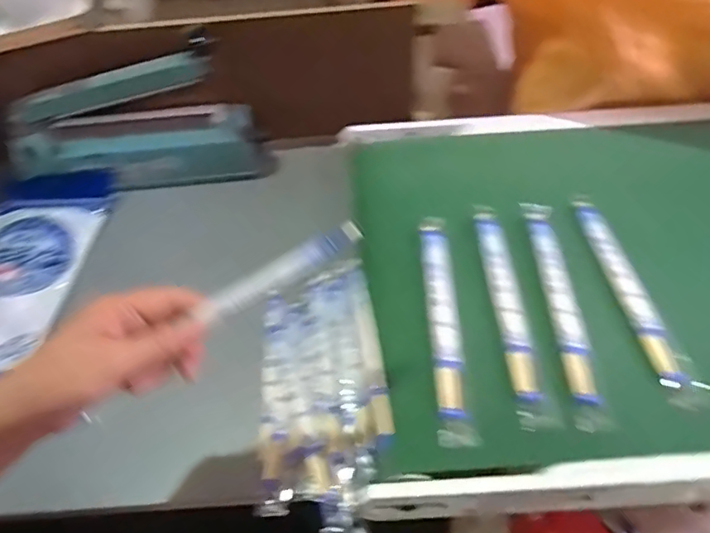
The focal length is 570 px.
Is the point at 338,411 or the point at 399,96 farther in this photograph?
the point at 399,96

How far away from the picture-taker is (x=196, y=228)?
0.77 m

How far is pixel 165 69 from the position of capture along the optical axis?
0.68 m

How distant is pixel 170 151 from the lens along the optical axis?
736 millimetres

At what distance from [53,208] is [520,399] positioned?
0.62 meters

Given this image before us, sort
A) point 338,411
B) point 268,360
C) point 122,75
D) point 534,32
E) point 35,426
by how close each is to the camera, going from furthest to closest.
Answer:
point 122,75 > point 534,32 > point 268,360 > point 338,411 > point 35,426

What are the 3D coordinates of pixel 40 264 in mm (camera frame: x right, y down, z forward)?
(-360, -2, 650)

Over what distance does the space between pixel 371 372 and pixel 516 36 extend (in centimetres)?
46.9

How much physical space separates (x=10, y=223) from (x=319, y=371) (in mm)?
469

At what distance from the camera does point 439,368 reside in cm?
44.3

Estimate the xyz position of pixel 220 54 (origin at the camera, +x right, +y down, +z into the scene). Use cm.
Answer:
(-16.1, -25.4, 67.7)

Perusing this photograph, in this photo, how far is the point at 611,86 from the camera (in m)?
0.63

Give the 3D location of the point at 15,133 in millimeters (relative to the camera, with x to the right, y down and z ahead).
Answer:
(-429, -168, 715)

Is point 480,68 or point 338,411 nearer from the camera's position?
point 338,411

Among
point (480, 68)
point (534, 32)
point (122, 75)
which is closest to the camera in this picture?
point (534, 32)

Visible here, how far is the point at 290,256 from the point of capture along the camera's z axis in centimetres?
37.0

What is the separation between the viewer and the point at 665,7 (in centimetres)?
54.3

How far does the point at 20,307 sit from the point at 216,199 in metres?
0.27

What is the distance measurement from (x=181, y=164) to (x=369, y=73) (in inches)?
10.70

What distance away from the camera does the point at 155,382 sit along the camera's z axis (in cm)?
38.0

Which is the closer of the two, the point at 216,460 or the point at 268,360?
the point at 216,460

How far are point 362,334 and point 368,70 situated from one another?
1.298ft

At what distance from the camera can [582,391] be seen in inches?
16.80
